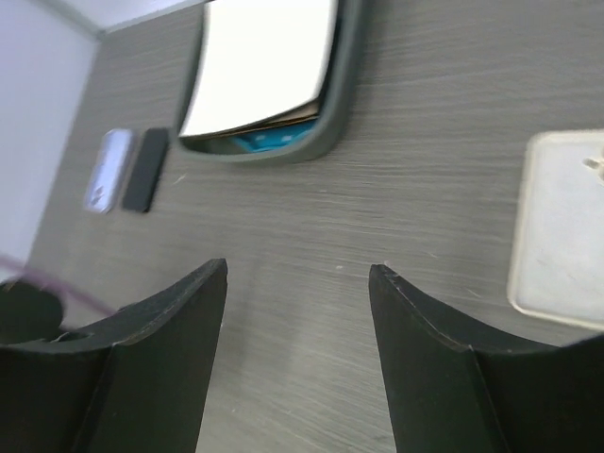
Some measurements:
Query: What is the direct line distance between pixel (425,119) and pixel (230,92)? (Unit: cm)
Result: 23.4 cm
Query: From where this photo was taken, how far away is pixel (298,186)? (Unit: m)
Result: 0.441 m
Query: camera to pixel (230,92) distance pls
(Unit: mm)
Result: 453 mm
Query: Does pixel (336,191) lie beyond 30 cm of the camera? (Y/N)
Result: Y
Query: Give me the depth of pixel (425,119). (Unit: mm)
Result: 376 mm
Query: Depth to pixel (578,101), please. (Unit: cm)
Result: 30.7 cm
